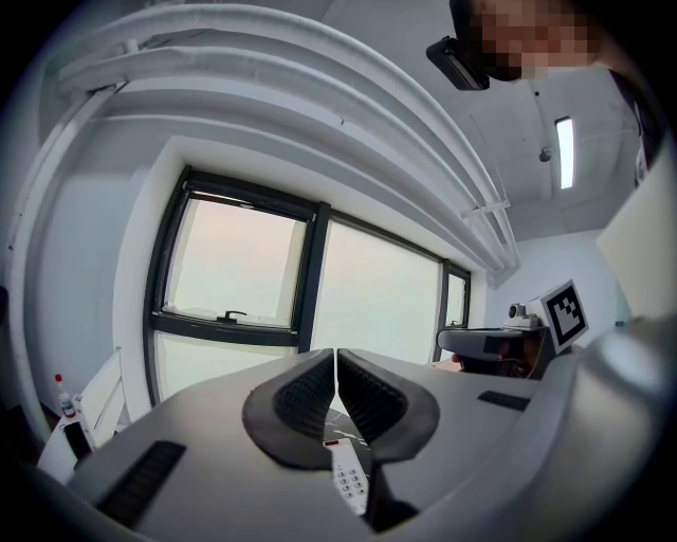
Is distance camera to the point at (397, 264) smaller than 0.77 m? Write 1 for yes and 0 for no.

0

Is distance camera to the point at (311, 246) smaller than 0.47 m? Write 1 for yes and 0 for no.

0

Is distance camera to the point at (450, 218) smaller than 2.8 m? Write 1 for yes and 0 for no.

1

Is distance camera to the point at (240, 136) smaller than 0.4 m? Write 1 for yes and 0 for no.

0

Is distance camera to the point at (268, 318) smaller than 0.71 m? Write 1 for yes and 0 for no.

0

